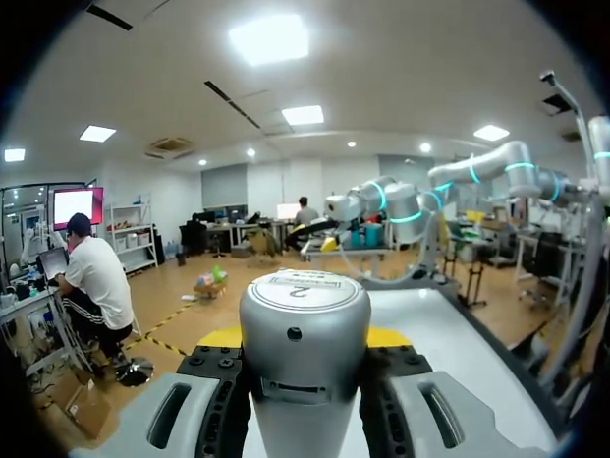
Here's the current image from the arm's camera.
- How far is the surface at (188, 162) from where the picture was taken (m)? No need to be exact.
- I'd estimate 4.55 metres.
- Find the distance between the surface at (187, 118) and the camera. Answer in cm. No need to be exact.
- Somewhere near 250 centimetres.
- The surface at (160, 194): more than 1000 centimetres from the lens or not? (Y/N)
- N.
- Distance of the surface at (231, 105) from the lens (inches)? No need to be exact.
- I'd estimate 96 inches.
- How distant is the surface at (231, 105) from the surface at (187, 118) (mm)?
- Around 764 millimetres.
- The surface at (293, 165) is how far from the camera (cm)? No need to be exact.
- The depth is 503 centimetres.
